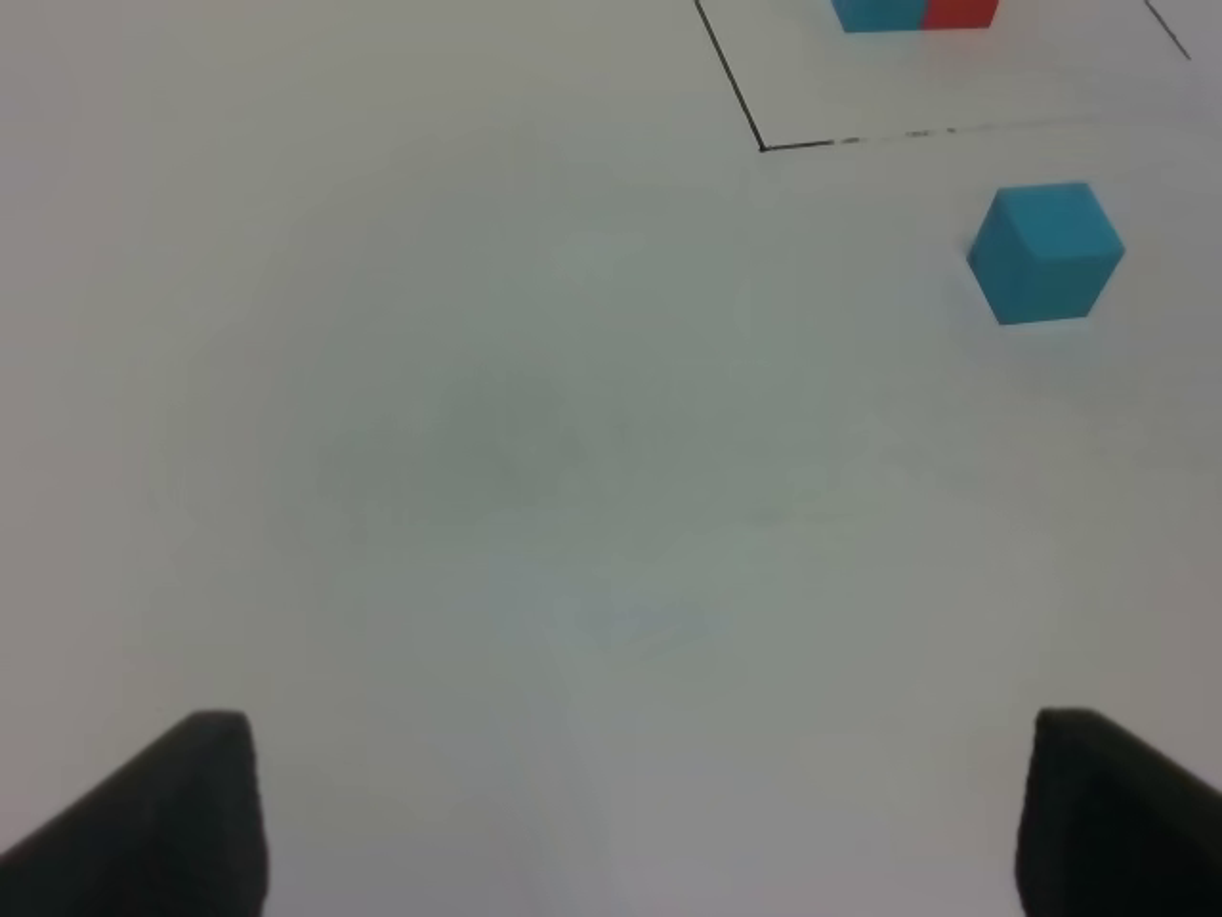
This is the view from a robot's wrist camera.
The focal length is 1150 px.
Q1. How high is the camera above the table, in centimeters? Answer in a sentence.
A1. It's 33.4 cm up.

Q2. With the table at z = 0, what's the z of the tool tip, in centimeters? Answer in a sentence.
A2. I'd estimate 21.6 cm.

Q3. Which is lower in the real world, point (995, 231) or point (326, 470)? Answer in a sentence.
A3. It's point (326, 470).

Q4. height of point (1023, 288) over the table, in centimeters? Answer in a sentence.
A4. It's 2.0 cm up.

